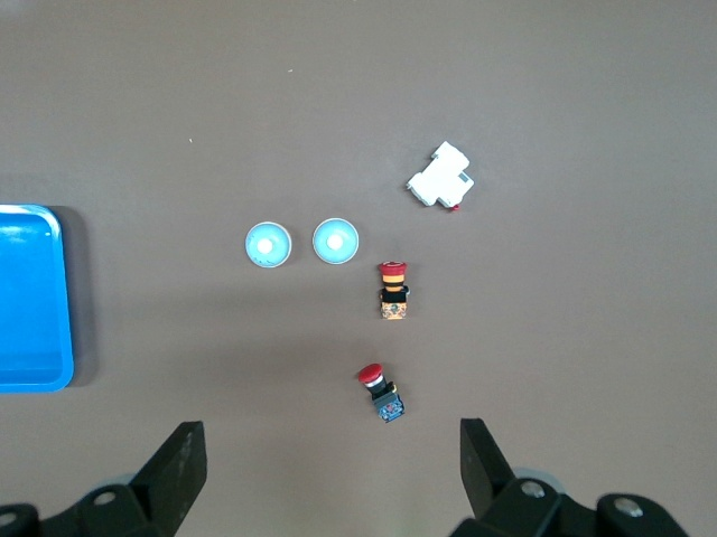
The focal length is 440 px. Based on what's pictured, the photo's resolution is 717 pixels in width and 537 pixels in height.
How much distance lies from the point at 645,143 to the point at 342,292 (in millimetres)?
472

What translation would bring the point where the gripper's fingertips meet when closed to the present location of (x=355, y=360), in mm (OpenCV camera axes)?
(3, 73, 470)

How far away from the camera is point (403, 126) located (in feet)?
1.953

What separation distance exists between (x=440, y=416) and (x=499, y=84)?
0.481m

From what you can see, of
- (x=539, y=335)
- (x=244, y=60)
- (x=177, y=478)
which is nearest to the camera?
(x=177, y=478)

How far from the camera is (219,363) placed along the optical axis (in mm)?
634

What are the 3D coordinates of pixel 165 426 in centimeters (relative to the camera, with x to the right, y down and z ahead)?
(-29.4, 23.5, 64.6)

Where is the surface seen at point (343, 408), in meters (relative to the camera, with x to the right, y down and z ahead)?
(-0.026, 0.206, 0.642)

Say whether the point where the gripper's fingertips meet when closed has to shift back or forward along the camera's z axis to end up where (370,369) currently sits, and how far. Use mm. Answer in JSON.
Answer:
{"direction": "forward", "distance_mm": 455}

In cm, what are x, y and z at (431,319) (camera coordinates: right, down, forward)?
(10.2, 7.1, 62.6)

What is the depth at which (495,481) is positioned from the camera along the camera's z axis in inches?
4.48

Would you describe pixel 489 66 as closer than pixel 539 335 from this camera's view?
Yes

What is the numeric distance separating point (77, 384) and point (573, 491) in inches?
30.08

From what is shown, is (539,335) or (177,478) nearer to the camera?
(177,478)

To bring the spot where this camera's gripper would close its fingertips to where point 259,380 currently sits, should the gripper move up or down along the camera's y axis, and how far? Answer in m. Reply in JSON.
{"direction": "down", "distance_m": 0.103}

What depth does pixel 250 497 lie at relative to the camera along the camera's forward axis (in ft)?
2.162

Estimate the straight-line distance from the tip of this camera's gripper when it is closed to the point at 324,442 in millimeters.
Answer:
525

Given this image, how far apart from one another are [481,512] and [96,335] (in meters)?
0.660

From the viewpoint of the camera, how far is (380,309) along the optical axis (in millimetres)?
625

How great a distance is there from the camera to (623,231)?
2.004ft

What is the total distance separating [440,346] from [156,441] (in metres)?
0.450

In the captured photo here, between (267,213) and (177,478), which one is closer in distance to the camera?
(177,478)

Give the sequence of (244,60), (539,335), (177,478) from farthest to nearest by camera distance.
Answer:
(539,335) → (244,60) → (177,478)

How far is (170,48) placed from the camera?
584 millimetres

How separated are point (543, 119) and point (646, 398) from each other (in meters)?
0.439

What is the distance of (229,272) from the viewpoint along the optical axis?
61.9 cm

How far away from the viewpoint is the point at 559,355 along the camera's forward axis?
63.2cm
